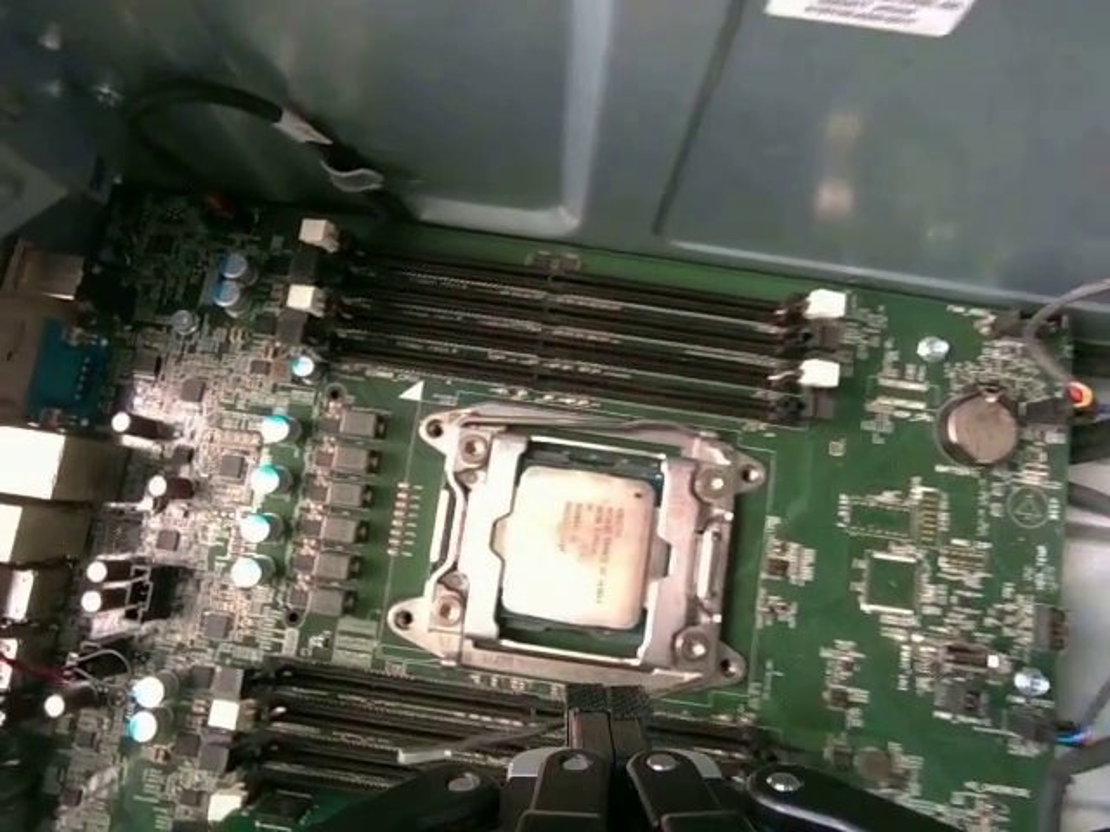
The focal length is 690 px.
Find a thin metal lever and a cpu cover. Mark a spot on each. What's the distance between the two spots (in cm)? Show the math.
Thin metal lever: pixel (573, 422), depth ≈ 20.1 cm
Cpu cover: pixel (698, 550), depth ≈ 19.4 cm
Difference in the image plane ≈ 5.1 cm
Depth difference = 20.1 − 19.4 = 0.7 cm
Total distance = √(difference in the image plane² + depth difference²) = √(5.1² + 0.7²) = 5.1 cm
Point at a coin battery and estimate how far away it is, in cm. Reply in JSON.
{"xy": [979, 425], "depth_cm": 20.0}
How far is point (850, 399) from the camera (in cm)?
20.7
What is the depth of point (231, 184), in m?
0.20
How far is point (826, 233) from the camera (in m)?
0.19
